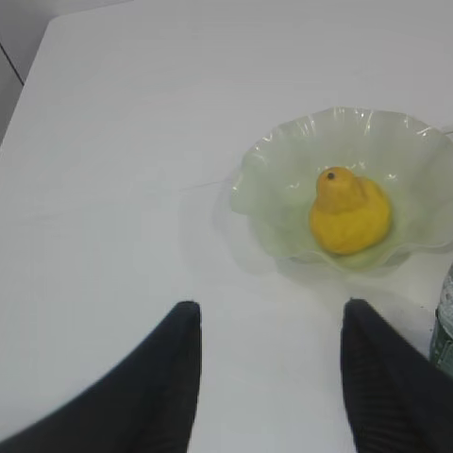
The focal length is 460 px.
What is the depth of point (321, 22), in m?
0.773
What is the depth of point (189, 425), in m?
0.106
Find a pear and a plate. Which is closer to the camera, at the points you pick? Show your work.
Pear: pixel (350, 212), depth: about 39.7 cm
Plate: pixel (262, 184), depth: about 47.7 cm
Compare the depths: 39.7 < 47.7
Closer to the camera: pear
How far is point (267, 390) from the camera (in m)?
0.360
